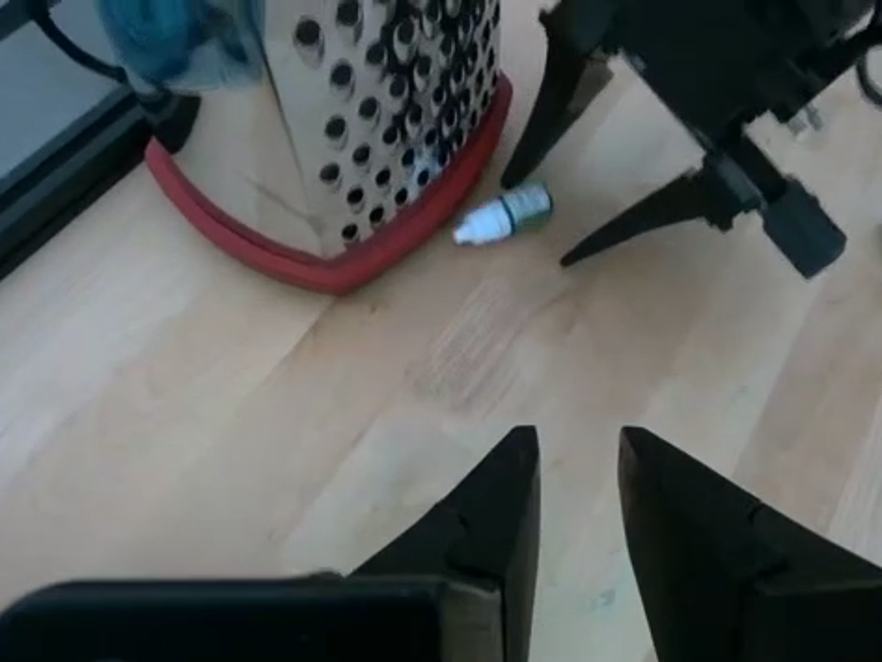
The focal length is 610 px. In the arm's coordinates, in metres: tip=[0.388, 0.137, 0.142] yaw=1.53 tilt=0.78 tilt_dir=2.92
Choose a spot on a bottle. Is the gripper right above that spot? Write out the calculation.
Bottle: pixel (502, 213)
Spot straight below the gripper: (486, 536)
Gap right in the image ≈ 0.002 m
Gap up in the image ≈ 0.142 m
Image right, in the arm's axes = (cos(yaw), sin(yaw)) = (cos(1.53), sin(1.53)) = (0.041, 0.999)
Image up, in the arm's axes = (-sin(yaw), cos(yaw)) = (-0.999, 0.041)
Move = gap right × image right + gap up × image up = 0.002 × (0.041, 0.999) + 0.142 × (-0.999, 0.041) = (-0.142, 0.008) m
Goal = tip + move = (0.388, 0.137) + (-0.142, 0.008) = (0.246, 0.145) m
Distance to move = √((-0.142)² + 0.008²) = 0.142 m
Lined up (within 0.02 m)? 0.142 ≥ 0.02, so no
